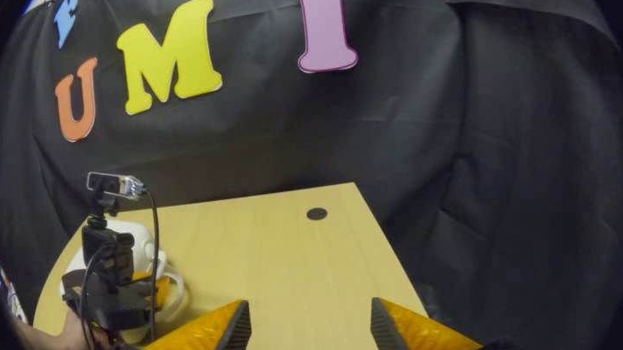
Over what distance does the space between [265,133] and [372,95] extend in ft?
1.110

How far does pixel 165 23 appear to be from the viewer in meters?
0.638

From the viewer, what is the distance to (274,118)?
2.636 feet

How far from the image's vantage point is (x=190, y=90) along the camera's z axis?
0.740 meters

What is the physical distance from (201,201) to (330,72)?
2.007ft

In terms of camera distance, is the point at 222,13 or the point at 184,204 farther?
the point at 184,204

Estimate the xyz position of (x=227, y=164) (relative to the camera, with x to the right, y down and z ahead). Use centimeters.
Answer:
(-25.5, -4.0, 85.4)

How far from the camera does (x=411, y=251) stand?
43.50 inches

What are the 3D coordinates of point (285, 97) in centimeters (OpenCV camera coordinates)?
(-7.1, -25.1, 77.9)

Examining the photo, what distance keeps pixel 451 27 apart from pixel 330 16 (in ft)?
1.285

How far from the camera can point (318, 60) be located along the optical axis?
29.01 inches

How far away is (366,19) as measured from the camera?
2.284ft

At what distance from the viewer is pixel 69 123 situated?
0.676 m

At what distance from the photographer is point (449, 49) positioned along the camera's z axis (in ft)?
2.464

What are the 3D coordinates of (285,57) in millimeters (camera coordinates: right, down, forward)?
(-69, -370, 725)

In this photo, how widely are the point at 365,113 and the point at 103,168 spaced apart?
2.888 feet

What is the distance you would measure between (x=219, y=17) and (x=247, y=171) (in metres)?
0.533

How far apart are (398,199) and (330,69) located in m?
0.547

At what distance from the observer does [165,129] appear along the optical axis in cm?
77.7
